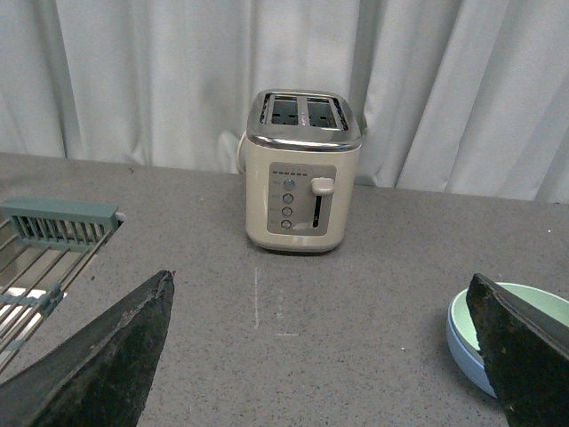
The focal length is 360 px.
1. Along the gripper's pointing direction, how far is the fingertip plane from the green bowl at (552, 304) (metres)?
0.211 m
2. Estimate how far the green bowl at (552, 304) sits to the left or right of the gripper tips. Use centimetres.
28.9 cm to the right
